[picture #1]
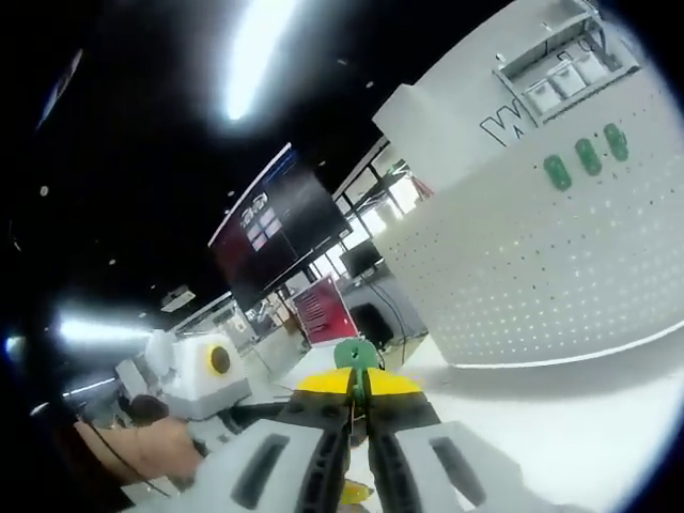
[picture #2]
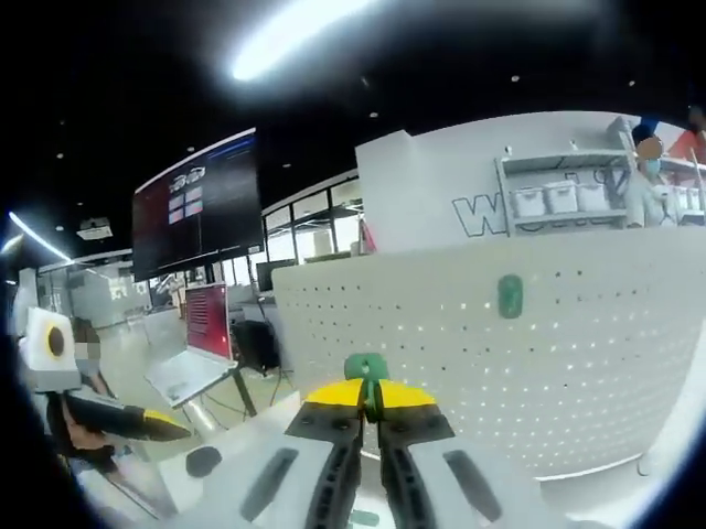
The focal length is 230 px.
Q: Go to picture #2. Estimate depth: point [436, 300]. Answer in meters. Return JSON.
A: {"result_m": 0.244}
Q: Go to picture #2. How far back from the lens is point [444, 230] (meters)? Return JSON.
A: {"result_m": 2.636}
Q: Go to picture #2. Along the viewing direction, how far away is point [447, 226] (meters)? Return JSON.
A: {"result_m": 2.607}
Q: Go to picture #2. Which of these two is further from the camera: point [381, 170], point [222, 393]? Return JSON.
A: {"result": "point [381, 170]"}
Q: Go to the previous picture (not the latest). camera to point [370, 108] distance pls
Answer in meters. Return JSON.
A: {"result_m": 2.544}
